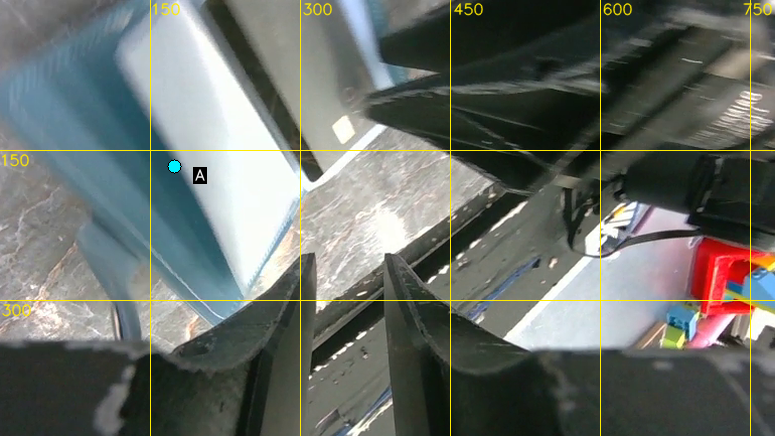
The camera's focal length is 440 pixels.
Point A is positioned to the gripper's left.
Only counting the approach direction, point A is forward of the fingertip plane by 0.035 metres.
